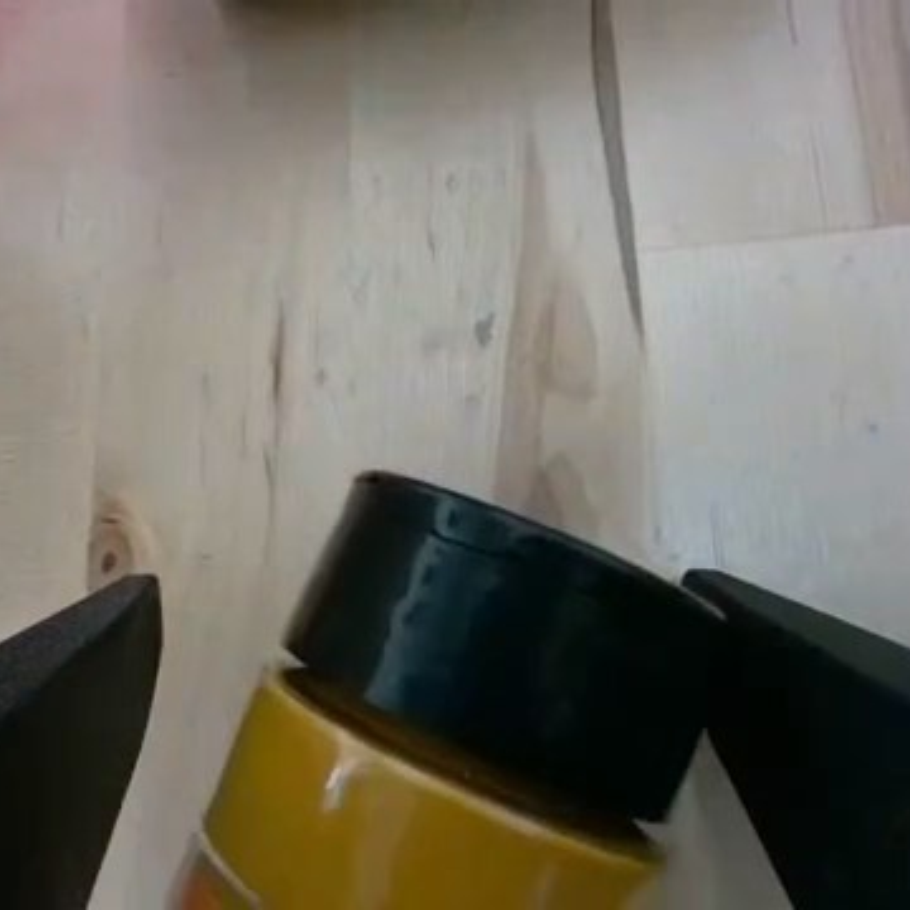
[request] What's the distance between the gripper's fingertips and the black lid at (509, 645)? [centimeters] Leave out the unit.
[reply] 2.9
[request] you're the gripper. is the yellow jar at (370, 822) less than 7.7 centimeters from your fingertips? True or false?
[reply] true
